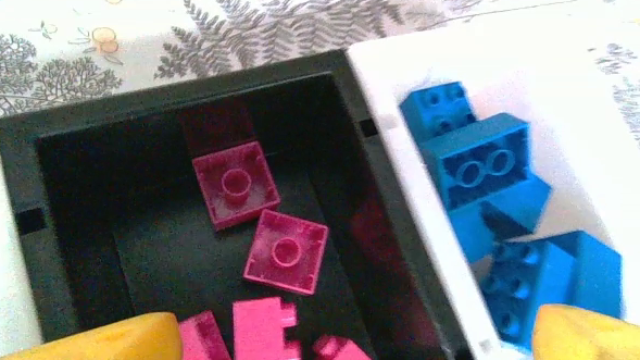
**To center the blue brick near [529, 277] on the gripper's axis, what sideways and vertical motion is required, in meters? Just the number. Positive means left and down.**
(-0.078, 0.050)

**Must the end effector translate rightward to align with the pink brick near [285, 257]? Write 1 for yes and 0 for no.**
0

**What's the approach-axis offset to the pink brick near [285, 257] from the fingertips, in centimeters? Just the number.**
8.9

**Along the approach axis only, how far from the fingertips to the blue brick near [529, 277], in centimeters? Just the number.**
7.9

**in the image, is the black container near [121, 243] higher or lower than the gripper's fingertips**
higher

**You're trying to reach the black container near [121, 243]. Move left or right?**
left

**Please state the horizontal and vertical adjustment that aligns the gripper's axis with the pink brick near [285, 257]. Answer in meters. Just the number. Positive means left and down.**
(0.031, 0.046)

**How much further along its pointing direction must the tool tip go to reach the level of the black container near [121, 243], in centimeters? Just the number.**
9.0

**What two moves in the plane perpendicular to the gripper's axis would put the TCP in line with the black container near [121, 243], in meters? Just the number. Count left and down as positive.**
(0.106, 0.040)

